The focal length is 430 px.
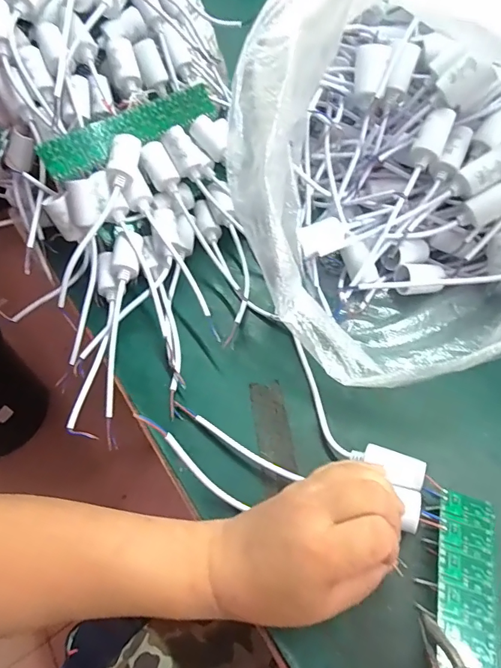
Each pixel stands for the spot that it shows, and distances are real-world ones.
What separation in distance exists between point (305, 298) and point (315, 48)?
182 mm

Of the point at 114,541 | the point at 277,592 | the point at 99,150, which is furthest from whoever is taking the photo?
the point at 99,150

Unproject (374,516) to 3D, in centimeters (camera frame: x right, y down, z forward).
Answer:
(7.2, 10.6, 25.2)

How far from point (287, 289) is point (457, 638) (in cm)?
26.0

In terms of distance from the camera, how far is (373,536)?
0.24 m

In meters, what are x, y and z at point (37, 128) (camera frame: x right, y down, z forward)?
(-0.222, -0.214, 0.450)

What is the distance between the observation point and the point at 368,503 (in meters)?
0.26

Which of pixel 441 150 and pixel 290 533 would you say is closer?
pixel 290 533

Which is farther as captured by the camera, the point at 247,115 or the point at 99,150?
the point at 99,150

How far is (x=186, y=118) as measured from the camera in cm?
48.5

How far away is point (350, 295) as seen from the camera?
16.75 inches

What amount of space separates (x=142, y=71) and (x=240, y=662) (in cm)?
60.0

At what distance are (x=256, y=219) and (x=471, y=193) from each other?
208 millimetres

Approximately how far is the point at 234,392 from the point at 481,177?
0.967 feet

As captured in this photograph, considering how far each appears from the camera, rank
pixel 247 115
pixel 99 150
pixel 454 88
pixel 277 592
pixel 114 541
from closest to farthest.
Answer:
pixel 277 592
pixel 114 541
pixel 247 115
pixel 454 88
pixel 99 150

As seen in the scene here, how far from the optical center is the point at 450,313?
421 mm

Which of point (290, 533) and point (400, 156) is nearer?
point (290, 533)

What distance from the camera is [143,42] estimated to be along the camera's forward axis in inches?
18.63

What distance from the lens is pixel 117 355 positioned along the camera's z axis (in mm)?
417

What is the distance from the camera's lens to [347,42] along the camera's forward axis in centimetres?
44.2

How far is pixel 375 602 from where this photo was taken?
0.956 feet

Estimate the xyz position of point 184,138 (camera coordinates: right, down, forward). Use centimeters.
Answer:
(-6.9, -20.3, 45.1)

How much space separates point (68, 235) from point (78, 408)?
0.18 metres
